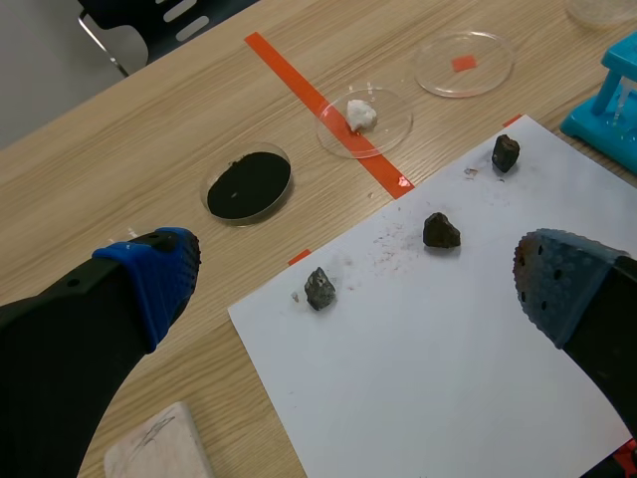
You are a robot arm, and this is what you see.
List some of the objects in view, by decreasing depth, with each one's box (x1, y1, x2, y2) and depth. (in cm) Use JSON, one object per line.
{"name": "clear petri dish", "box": [415, 32, 515, 98], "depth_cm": 38.2}
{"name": "orange tape strip", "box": [452, 55, 477, 73], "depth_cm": 38.1}
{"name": "clear petri dish", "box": [317, 87, 413, 158], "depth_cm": 36.7}
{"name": "petri dish with black powder", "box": [201, 143, 293, 226], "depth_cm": 36.1}
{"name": "white chunk", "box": [346, 100, 377, 132], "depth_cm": 36.0}
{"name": "orange tape strip", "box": [245, 33, 414, 199], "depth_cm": 32.9}
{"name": "blue plastic test tube rack", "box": [561, 32, 637, 173], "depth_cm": 29.9}
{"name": "dark rock", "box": [492, 134, 520, 173], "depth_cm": 29.6}
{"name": "dark rock", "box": [423, 212, 461, 249], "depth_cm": 27.9}
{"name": "dark rock", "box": [305, 267, 335, 311], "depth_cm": 27.6}
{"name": "white paper sheet", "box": [229, 117, 637, 478], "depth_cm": 26.2}

